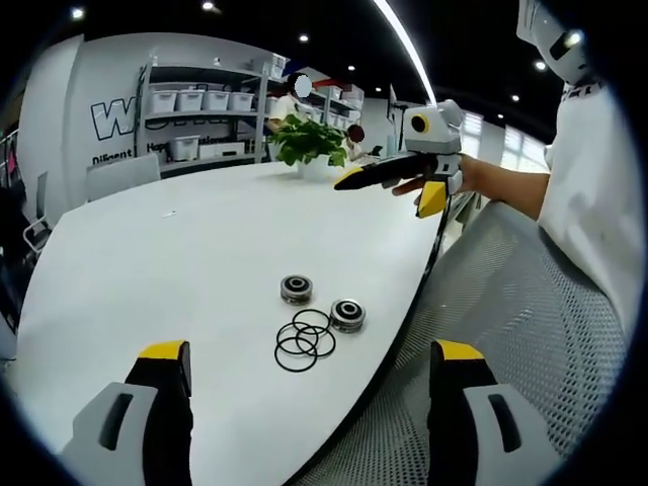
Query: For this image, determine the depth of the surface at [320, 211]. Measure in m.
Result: 0.589
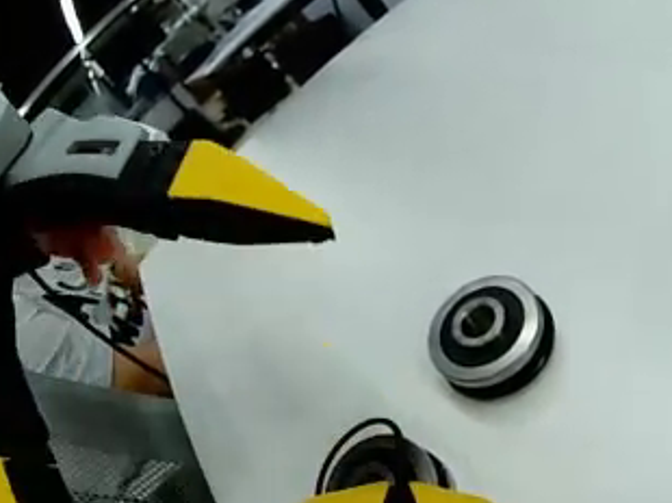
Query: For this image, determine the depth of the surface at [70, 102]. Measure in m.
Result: 4.276
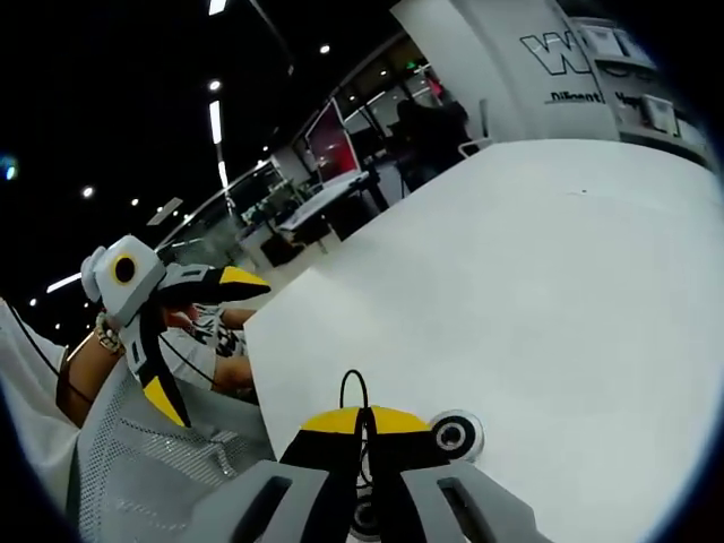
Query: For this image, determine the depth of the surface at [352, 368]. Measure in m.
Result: 0.246
